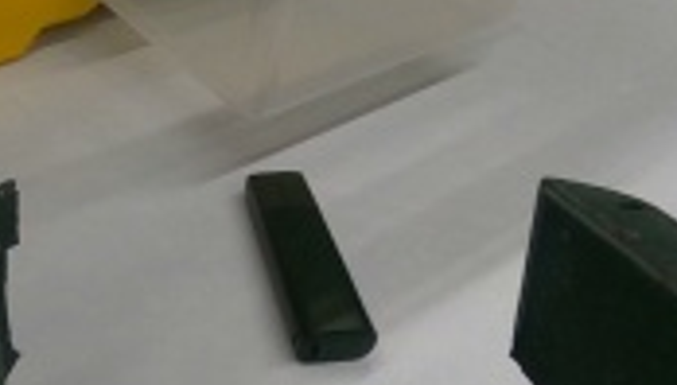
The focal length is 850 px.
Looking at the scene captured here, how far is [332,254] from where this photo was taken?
0.659 ft

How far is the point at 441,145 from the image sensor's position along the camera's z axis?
263mm

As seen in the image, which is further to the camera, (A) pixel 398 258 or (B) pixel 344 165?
(B) pixel 344 165

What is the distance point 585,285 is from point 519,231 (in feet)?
0.45

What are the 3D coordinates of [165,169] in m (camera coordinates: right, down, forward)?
(-0.048, -0.006, 0.229)

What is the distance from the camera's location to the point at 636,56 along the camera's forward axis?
0.33 m

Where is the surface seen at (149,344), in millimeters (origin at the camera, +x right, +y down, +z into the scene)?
(-41, 33, 179)

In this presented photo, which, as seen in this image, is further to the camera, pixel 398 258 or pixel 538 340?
pixel 398 258

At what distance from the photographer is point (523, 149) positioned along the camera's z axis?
0.27 metres

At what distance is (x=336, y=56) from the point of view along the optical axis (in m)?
0.23

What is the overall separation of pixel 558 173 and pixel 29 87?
6.27 inches

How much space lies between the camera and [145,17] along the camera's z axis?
22.9cm

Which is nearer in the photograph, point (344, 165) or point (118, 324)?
point (118, 324)

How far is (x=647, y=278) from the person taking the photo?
0.295 ft

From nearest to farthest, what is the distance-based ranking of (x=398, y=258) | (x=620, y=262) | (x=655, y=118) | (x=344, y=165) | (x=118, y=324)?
1. (x=620, y=262)
2. (x=118, y=324)
3. (x=398, y=258)
4. (x=344, y=165)
5. (x=655, y=118)

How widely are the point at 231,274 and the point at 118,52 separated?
4.16 inches

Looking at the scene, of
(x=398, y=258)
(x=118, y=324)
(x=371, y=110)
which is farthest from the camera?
(x=371, y=110)

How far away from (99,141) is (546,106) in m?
0.15

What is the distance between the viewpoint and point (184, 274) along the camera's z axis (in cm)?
19.9

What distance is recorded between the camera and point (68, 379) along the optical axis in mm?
167

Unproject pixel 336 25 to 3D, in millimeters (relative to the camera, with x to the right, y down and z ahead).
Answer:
(-1, -41, 217)

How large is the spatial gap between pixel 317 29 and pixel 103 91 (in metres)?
0.08

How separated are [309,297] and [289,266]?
0.01 metres
